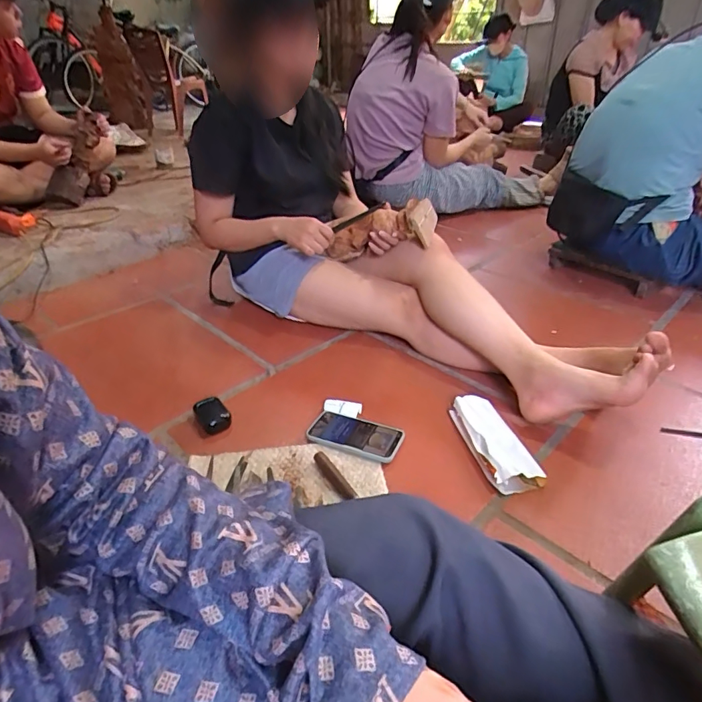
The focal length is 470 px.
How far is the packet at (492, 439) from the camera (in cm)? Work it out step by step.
Endpoints: (456, 397), (527, 490)
Real size ~ 19.7 cm
Apparent size = sqrt((527 - 456)**2 + (490 - 397)**2) = 117 px
Depth = focal length * real size / apparent size = 470 * 19.7 / 117 = 79.1 cm
